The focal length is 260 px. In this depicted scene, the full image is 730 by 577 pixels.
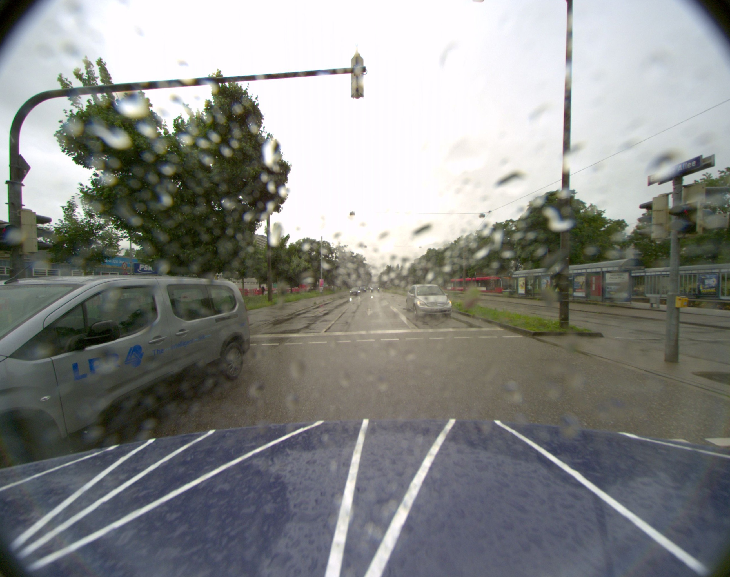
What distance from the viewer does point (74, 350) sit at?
2.18 meters

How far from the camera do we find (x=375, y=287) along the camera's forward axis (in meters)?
60.5

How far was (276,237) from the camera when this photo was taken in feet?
79.8

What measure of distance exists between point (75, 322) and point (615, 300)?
84.2ft

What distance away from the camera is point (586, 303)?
19.7 meters

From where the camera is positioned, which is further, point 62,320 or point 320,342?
point 320,342

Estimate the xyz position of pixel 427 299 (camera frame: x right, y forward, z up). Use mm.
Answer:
(2966, 12511, -388)

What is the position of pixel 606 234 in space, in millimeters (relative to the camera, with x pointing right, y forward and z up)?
(55297, 59043, 13139)

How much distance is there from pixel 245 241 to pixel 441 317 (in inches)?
436

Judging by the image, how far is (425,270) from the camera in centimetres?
6694

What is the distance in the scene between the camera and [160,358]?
3003 millimetres

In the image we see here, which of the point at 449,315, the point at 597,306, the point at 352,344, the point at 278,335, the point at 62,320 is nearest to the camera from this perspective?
the point at 62,320

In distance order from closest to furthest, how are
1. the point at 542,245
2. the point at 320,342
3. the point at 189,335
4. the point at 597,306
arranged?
the point at 189,335 → the point at 320,342 → the point at 597,306 → the point at 542,245

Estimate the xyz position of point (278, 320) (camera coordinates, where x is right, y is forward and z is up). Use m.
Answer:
(-4.68, 13.67, -1.54)

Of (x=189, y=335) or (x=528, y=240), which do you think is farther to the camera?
(x=528, y=240)

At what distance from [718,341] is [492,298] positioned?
22808 millimetres

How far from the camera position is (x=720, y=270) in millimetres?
20495

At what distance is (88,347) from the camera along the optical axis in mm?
2568

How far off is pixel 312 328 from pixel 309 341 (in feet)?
8.24

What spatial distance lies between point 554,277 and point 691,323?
954 cm

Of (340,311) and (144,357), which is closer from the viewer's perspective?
(144,357)

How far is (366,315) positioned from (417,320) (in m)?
3.44

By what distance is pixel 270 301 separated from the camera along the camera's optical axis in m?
22.4
